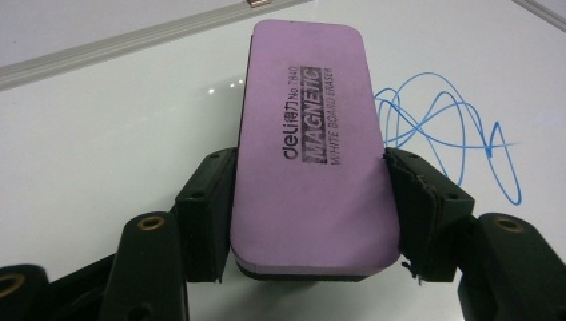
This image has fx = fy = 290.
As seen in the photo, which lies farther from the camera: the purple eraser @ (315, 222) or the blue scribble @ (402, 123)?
The blue scribble.
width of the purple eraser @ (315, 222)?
Roughly 45 millimetres.
